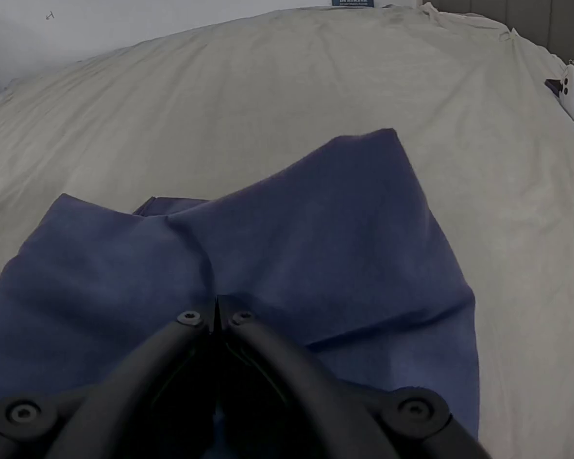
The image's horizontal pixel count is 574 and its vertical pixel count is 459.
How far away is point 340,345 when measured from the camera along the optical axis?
123mm

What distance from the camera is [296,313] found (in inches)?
4.99

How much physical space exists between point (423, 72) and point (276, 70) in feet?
0.668

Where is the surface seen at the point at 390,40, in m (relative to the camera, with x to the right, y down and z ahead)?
(0.207, -0.323, 0.404)

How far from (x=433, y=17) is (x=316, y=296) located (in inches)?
32.40

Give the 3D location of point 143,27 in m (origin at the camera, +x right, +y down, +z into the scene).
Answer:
(-0.535, -0.786, 0.772)

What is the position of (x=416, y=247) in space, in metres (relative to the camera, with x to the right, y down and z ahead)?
(0.069, 0.011, 0.139)

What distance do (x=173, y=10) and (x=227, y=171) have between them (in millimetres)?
1011

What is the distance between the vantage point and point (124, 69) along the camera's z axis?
1.418 feet

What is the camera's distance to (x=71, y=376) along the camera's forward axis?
0.098 metres

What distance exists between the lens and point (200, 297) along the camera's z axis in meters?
0.129

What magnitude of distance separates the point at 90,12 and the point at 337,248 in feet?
4.212

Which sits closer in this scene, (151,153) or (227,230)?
(227,230)

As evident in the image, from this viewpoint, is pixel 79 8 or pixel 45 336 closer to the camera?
pixel 45 336

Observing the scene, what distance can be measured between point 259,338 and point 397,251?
0.088 meters

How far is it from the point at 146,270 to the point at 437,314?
154 millimetres

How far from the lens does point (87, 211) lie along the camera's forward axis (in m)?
0.151

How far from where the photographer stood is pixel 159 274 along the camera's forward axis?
135mm

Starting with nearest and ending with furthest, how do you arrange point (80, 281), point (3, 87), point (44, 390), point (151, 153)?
point (44, 390), point (80, 281), point (151, 153), point (3, 87)

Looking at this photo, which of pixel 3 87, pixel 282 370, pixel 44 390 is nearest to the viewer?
pixel 282 370

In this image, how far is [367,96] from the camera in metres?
0.268

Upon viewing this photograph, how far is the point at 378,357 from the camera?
0.120 metres

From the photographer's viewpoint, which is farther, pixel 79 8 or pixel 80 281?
pixel 79 8
